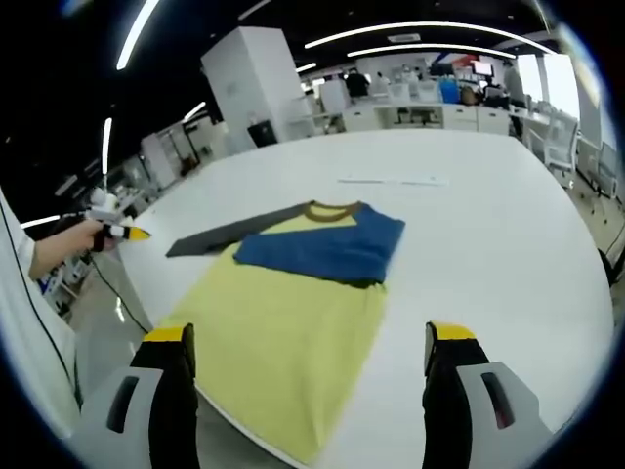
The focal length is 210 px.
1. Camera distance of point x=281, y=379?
201 mm.
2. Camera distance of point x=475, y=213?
305 mm.
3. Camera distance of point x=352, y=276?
290 mm.
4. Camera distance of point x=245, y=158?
1268 mm.
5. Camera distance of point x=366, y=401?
156 mm.
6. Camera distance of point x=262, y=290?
327 mm.
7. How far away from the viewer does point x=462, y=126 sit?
1479 mm.
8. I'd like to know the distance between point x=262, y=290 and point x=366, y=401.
232 mm.
